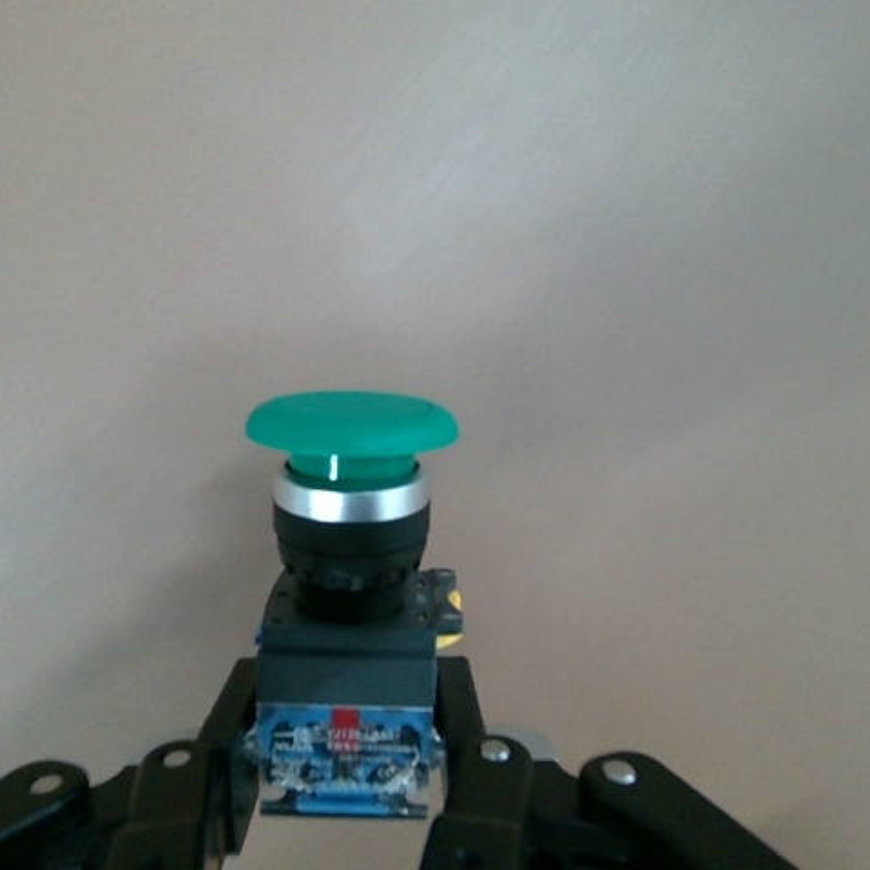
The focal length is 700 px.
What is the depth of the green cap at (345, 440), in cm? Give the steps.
Physical size ≈ 4.0 cm
Endpoints: (251, 440), (455, 440)
Apparent size = 455 - 251 = 204 px
Distance = focal length * physical size / apparent size = 700 * 4.0 / 204 = 13.7 cm
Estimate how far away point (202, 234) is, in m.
0.242
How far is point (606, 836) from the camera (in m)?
0.101
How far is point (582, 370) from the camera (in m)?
0.255
